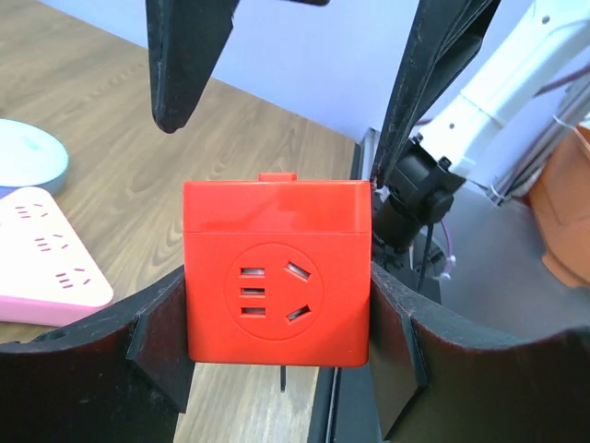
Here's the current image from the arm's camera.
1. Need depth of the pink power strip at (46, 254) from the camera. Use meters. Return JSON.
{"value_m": 0.291}
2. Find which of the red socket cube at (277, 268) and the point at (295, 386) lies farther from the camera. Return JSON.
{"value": "point at (295, 386)"}
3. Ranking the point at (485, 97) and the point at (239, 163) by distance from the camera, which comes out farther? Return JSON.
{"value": "point at (239, 163)"}
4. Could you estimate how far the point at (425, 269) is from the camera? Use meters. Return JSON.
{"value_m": 0.487}
